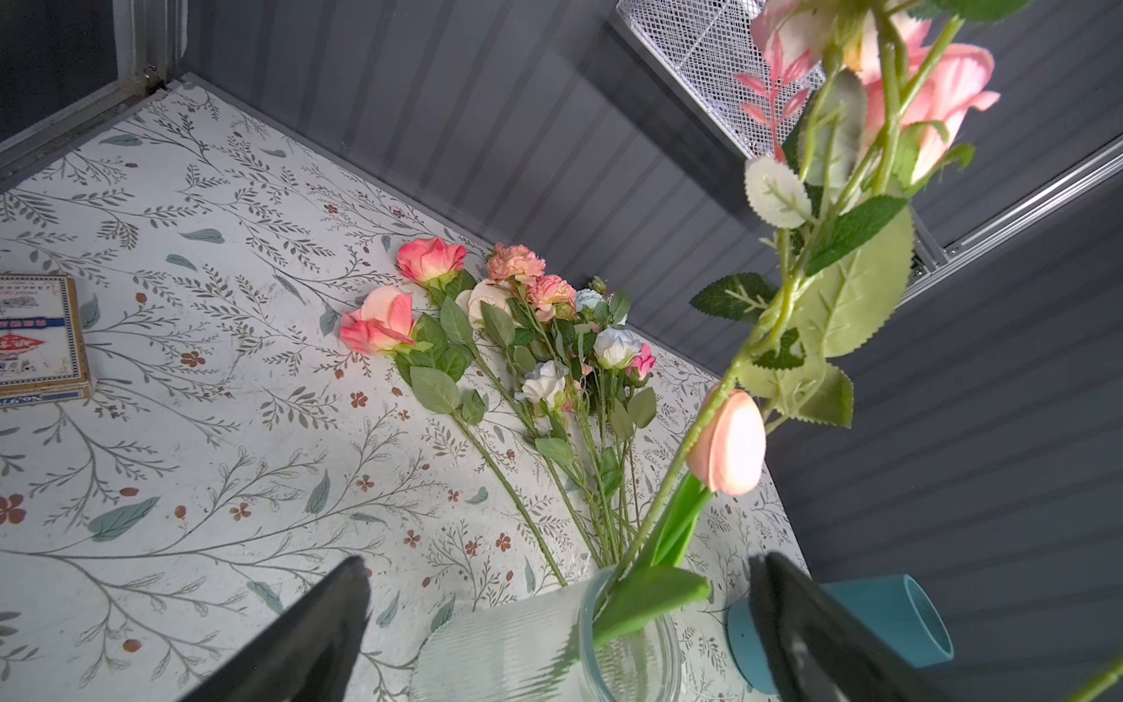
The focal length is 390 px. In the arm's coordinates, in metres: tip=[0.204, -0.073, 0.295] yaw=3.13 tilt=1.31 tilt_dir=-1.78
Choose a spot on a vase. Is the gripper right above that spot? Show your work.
Vase: pixel (512, 651)
Going straight down, the gripper lands: below the picture
Offset right in the picture ~ 0.084 m
Offset up in the picture ~ 0.017 m
Picture right, in the arm's axes = (cos(yaw), sin(yaw)) = (cos(3.13), sin(3.13)) = (-1.000, 0.012)
Picture up, in the arm's axes = (-sin(yaw), cos(yaw)) = (-0.012, -1.000)
Move = offset right * picture right + offset up * picture up = 0.084 * (-1.000, 0.012) + 0.017 * (-0.012, -1.000) = (-0.084, -0.016) m
New position = tip + move = (0.204, -0.073) + (-0.084, -0.016) = (0.120, -0.089) m
Distance to move = sqrt((-0.084)**2 + (-0.016)**2) = 0.086 m
Lined up (within 0.02 m)? 0.086 >= 0.02, so no
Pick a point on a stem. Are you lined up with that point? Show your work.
Stem: pixel (458, 420)
Going straight down, the gripper lands: below the picture
Offset right in the picture ~ 0.058 m
Offset up in the picture ~ 0.229 m
Picture right, in the arm's axes = (cos(yaw), sin(yaw)) = (cos(3.13), sin(3.13)) = (-1.000, 0.012)
Picture up, in the arm's axes = (-sin(yaw), cos(yaw)) = (-0.012, -1.000)
Move = offset right * picture right + offset up * picture up = 0.058 * (-1.000, 0.012) + 0.229 * (-0.012, -1.000) = (-0.061, -0.228) m
New position = tip + move = (0.204, -0.073) + (-0.061, -0.228) = (0.143, -0.301) m
Distance to move = sqrt((-0.061)**2 + (-0.228)**2) = 0.236 m
Lined up (within 0.02 m)? 0.236 >= 0.02, so no
